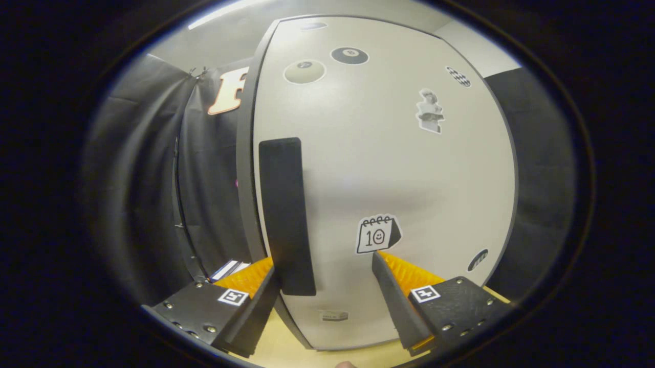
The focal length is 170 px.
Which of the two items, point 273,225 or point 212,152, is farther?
point 212,152

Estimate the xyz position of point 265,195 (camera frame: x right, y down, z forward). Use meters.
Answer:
(-0.043, 0.004, 0.102)

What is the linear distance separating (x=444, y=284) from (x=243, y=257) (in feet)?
2.69

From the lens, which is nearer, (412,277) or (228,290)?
(228,290)

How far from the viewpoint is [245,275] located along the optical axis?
9.6cm

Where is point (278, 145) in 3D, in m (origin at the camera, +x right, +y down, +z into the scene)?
(-0.033, -0.033, 0.099)

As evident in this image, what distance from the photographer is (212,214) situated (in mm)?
617

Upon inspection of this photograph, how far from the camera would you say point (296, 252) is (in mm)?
109

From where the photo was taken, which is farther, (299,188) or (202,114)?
(202,114)

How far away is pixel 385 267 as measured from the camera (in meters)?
0.11

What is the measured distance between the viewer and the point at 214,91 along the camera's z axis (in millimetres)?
566

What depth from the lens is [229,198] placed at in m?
0.64

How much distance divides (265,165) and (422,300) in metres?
0.13

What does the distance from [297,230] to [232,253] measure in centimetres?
76.4

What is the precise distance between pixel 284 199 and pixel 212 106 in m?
0.89

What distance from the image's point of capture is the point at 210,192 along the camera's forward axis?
2.011ft

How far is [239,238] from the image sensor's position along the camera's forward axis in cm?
65.3
